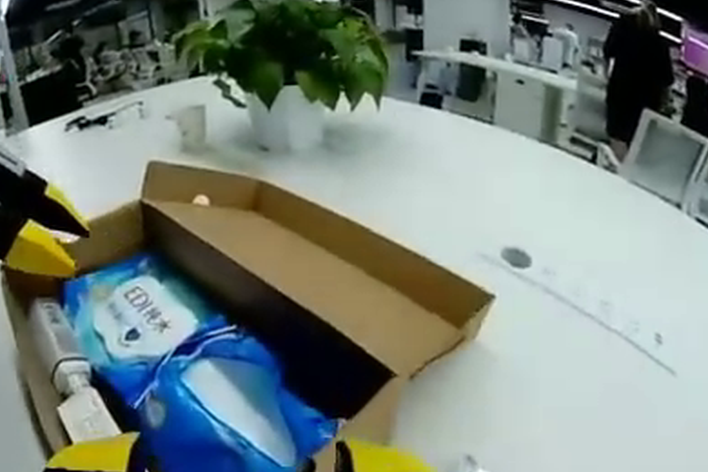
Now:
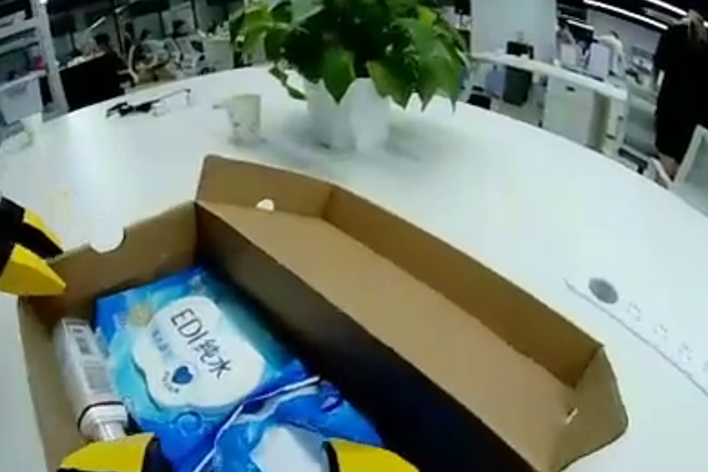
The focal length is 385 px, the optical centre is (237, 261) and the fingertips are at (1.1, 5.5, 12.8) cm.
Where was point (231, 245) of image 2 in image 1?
[172, 235]
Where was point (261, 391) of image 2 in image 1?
[191, 337]
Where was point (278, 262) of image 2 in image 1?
[211, 246]
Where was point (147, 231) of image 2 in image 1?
[104, 225]
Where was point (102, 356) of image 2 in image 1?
[69, 326]
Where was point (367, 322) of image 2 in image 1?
[282, 286]
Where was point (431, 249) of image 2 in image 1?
[344, 229]
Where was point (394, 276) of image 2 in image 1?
[312, 252]
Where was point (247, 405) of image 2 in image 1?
[180, 348]
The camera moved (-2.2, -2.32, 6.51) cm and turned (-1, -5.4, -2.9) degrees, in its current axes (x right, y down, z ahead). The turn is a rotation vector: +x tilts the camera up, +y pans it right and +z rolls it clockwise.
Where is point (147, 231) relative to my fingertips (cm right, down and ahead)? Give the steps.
Match in image 1: (104, 225)
Lens distortion: too large to triangulate
Depth: about 28.9 cm
Right of the camera = (x - centre x) * depth / focal length = (147 - 237) * 28.9 / 385 = -6.8 cm
Down from the camera = (y - centre y) * depth / focal length = (231 - 261) * 28.9 / 385 = -2.3 cm
From the fingertips = (right, down, depth) - fingertips = (-6.8, -2.3, 28.9) - (1.1, 5.5, 12.8) = (-7.9, -7.8, 16.1) cm
Between the fingers? no
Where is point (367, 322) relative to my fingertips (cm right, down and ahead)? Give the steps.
Match in image 1: (282, 286)
Lens distortion: too large to triangulate
Depth: about 17.9 cm
Right of the camera: about 6.4 cm
Down from the camera: about 2.9 cm
From the fingertips = (right, down, depth) - fingertips = (6.4, 2.9, 17.9) - (1.1, 5.5, 12.8) = (5.3, -2.6, 5.1) cm
Between the fingers? no
